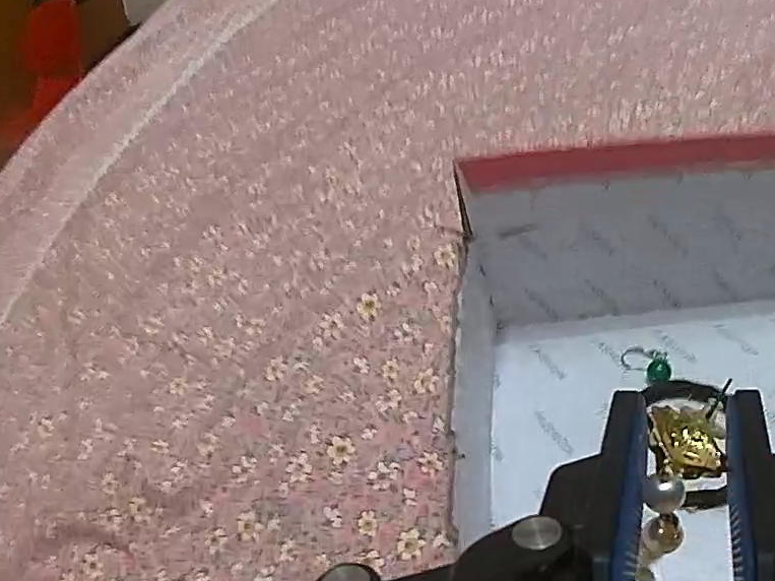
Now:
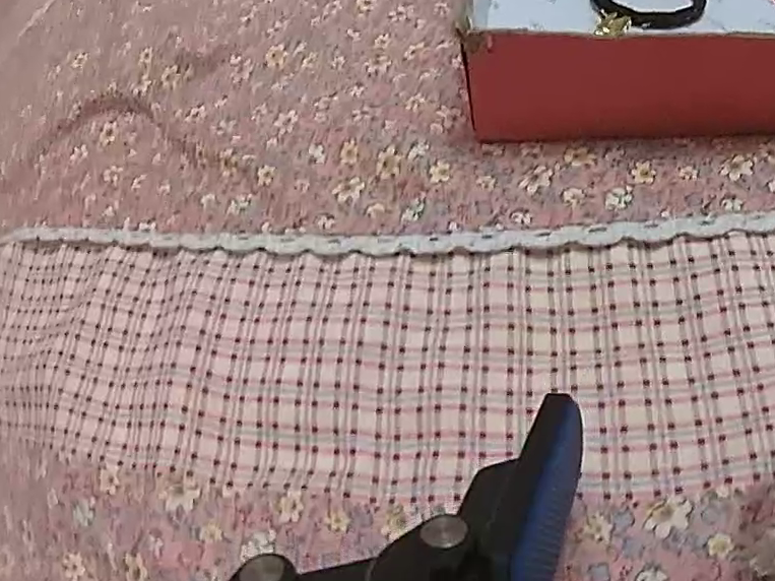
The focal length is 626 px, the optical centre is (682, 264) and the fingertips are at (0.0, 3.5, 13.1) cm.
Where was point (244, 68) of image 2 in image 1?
[217, 534]
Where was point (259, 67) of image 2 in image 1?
[233, 539]
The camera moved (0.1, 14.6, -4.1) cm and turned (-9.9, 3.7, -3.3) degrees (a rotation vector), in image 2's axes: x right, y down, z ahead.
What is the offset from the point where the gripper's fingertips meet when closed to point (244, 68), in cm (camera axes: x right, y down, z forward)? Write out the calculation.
Same point in image 1: (217, 534)
Lens distortion: too large to triangulate
Estimated depth ≈ 21.5 cm
Right of the camera ≈ -19.2 cm
Down from the camera ≈ -8.6 cm
From the fingertips = (right, down, depth) - fingertips = (-19.2, -8.6, 21.5) - (0.0, 3.5, 13.1) = (-19.2, -12.1, 8.4) cm
Between the fingers? no
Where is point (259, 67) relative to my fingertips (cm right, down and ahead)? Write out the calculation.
Same point in image 1: (233, 539)
Lens distortion: too large to triangulate
Estimated depth ≈ 21.6 cm
Right of the camera ≈ -18.3 cm
Down from the camera ≈ -8.5 cm
From the fingertips = (right, down, depth) - fingertips = (-18.3, -8.5, 21.6) - (0.0, 3.5, 13.1) = (-18.3, -12.0, 8.5) cm
Between the fingers? no
